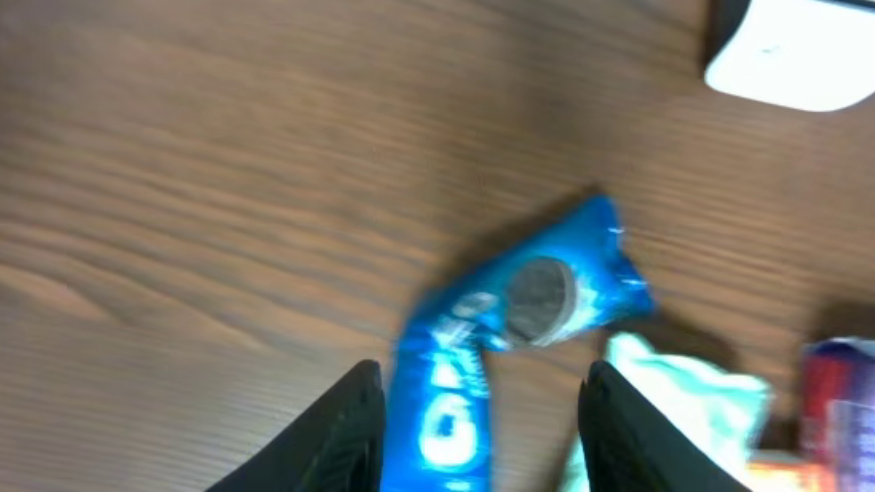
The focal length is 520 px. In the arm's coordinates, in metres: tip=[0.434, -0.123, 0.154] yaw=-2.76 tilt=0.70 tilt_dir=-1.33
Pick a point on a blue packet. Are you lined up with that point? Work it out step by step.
Blue packet: at (562, 285)
Going straight down, the gripper lands at: (441, 353)
Error right in the image ≈ 0.051 m
Error up in the image ≈ 0.029 m
Image right, in the arm's axes = (cos(yaw), sin(yaw)) = (cos(-2.76), sin(-2.76)) = (-0.928, -0.372)
Image up, in the arm's axes = (-sin(yaw), cos(yaw)) = (0.372, -0.928)
Move = error right * image right + error up * image up = 0.051 * (-0.928, -0.372) + 0.029 * (0.372, -0.928) = (-0.037, -0.046) m
Target = tip + move = (0.434, -0.123) + (-0.037, -0.046) = (0.397, -0.169) m
Distance to move = sqrt((-0.037)^2 + (-0.046)^2) = 0.059 m
Lined up (within 0.02 m)? 0.059 >= 0.02, so no
